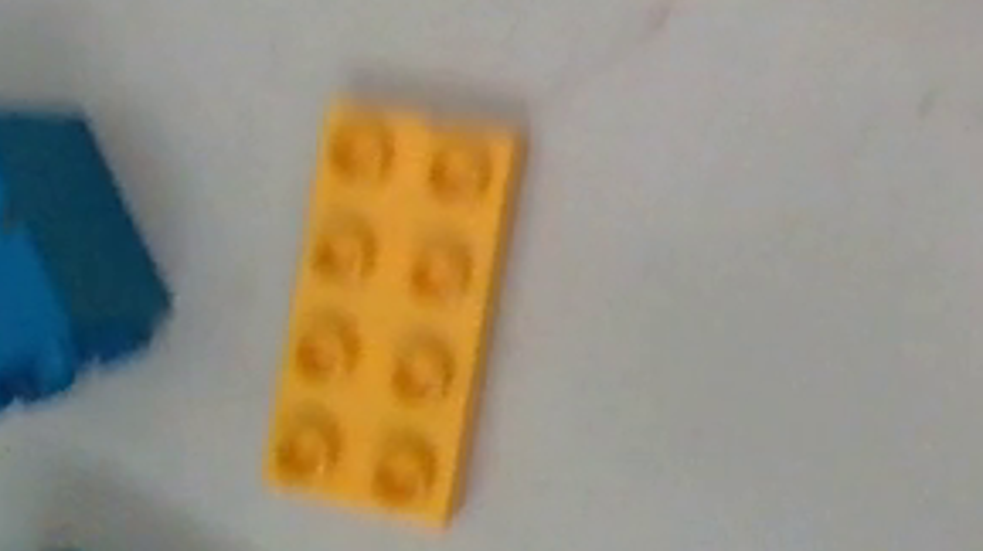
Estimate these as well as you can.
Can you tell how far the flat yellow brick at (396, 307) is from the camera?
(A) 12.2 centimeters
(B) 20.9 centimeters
(B)
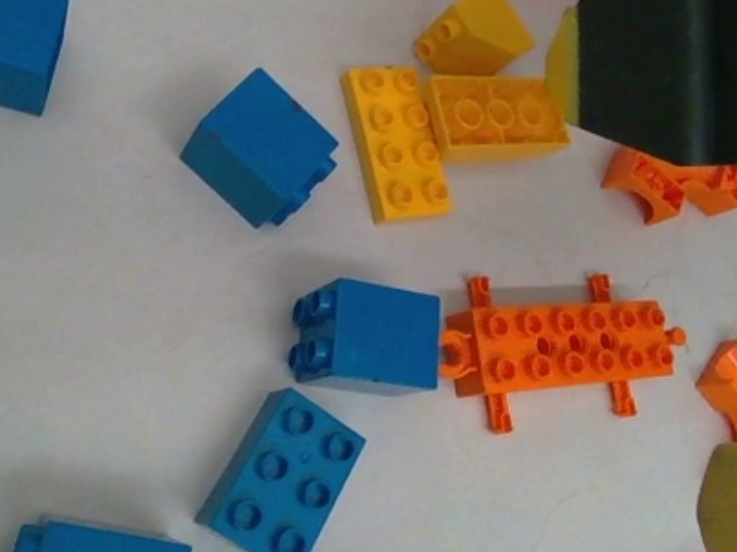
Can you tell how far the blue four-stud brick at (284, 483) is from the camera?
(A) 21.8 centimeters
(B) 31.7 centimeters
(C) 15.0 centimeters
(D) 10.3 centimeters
(A)
